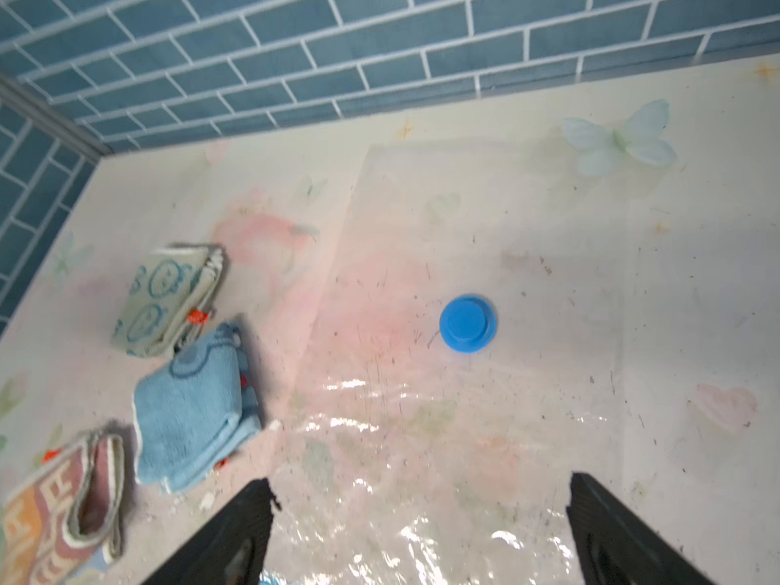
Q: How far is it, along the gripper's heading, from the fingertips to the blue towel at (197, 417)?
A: It's 193 mm.
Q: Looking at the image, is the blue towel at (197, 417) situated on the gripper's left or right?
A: I'd say left.
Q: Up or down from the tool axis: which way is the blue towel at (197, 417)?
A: You'd move down.
